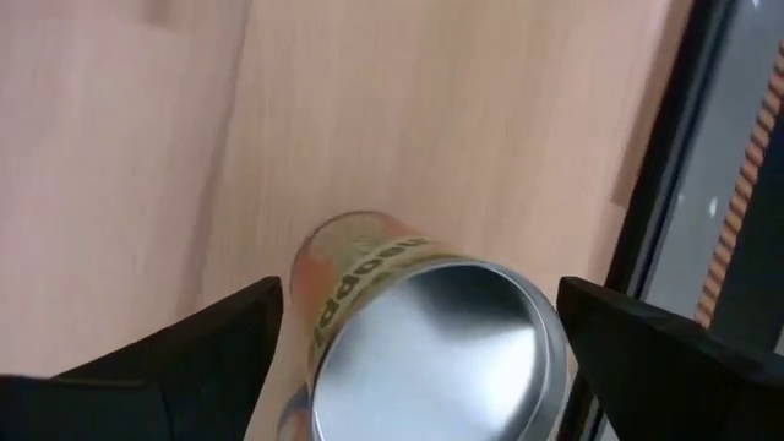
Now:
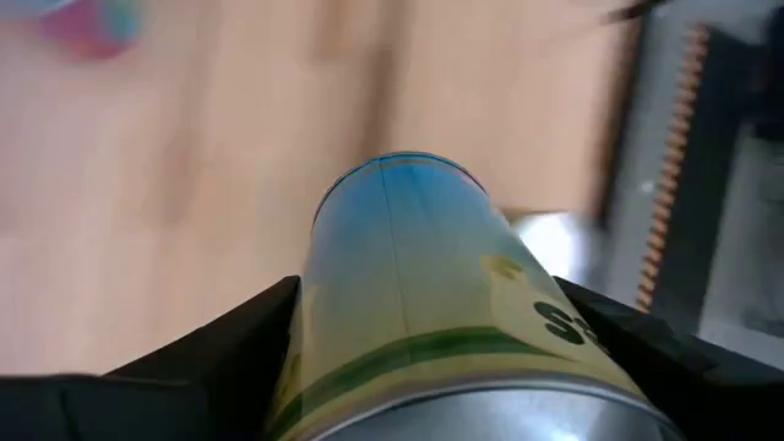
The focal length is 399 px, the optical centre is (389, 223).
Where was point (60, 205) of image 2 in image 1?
out of view
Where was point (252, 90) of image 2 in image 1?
[34, 80]
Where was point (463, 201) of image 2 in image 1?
moved
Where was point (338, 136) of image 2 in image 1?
[182, 155]
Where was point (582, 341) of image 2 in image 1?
on the gripper
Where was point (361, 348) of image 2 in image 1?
moved
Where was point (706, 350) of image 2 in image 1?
on the gripper
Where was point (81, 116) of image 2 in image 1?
out of view
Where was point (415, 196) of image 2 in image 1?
moved
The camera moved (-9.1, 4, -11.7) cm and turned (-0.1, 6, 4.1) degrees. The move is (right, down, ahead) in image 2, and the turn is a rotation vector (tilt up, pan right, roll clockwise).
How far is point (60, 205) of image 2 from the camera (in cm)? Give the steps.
In image 1: out of view, so can't triangulate
Depth by eye ≈ 24.8 cm
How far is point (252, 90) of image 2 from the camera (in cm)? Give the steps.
In image 1: (34, 80)
Lens distortion: small
Without the rotation = (34, 80) rotated by (0.1, -6, -4.1) degrees = (-60, 94)
Parallax in x = -60 - 252 = -312 px
Pixels from centre = -60 - 389 = -449 px
Depth = (focal length × move right - pixels from centre × move ahead) / parallax = (399 × (-9.1) - (-449) × (-11.7)) / (-312) = (-3630.9 - 5253.3) / (-312) = -8884.2 / (-312) = 28.5 cm
